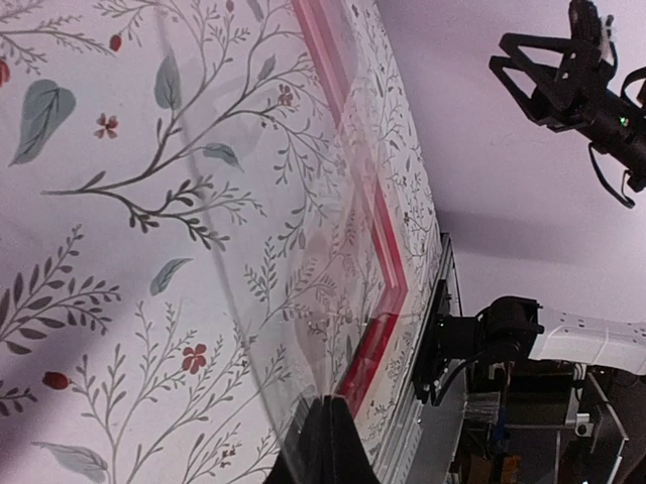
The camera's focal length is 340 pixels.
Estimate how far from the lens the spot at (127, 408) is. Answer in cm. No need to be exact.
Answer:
11
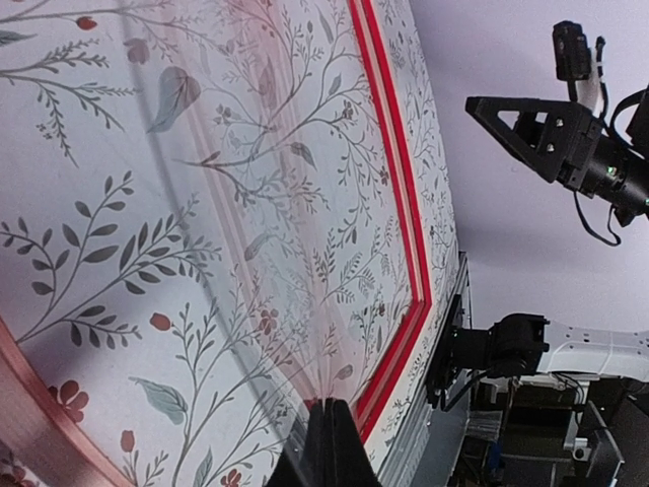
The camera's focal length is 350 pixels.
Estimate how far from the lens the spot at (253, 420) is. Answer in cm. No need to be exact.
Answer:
16
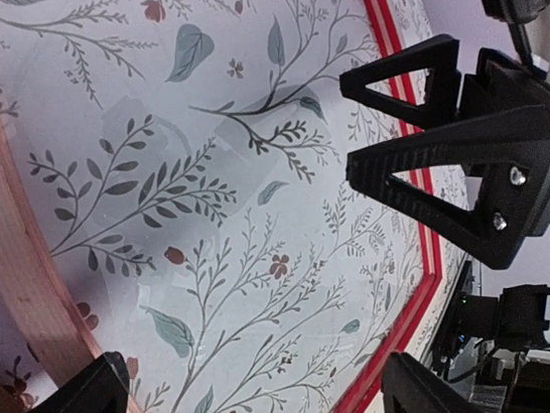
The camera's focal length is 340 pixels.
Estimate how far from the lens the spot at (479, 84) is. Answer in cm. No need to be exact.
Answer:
16
